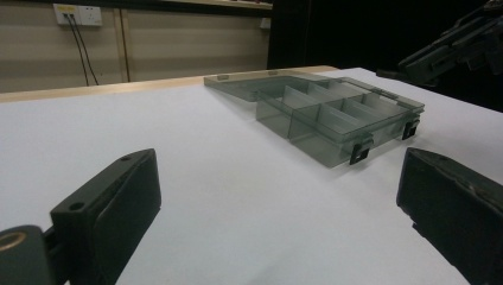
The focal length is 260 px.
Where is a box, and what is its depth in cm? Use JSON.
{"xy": [309, 127], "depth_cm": 26.3}
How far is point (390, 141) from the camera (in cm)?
33.1
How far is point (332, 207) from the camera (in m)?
0.216
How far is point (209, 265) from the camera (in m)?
0.158
